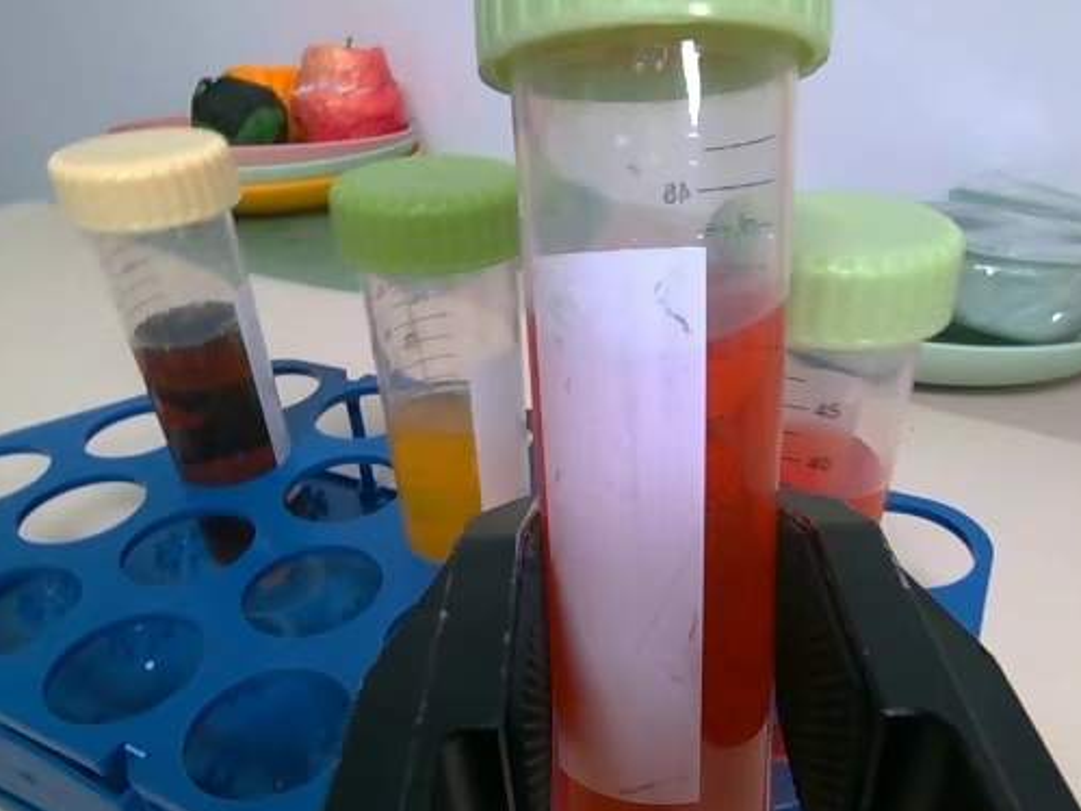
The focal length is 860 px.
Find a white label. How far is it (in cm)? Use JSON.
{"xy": [620, 315], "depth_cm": 7.4}
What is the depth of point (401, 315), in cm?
14.4
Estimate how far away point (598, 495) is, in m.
0.08
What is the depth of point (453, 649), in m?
0.07
